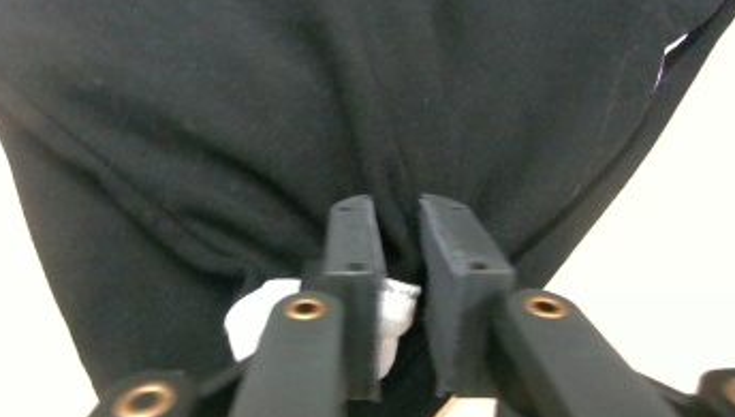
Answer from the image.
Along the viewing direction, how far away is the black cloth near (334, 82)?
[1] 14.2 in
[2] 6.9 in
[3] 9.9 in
2
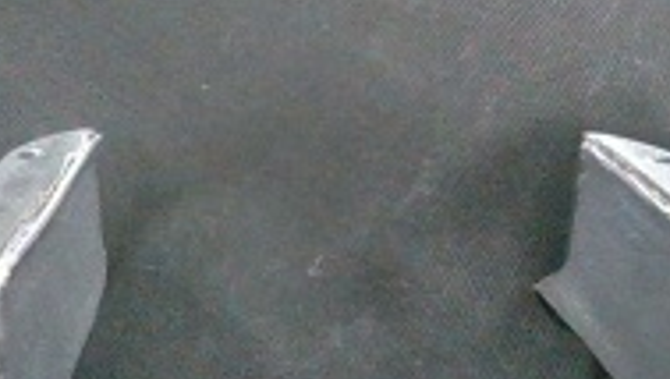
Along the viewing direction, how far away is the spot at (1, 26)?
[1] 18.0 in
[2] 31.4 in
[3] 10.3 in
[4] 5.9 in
4
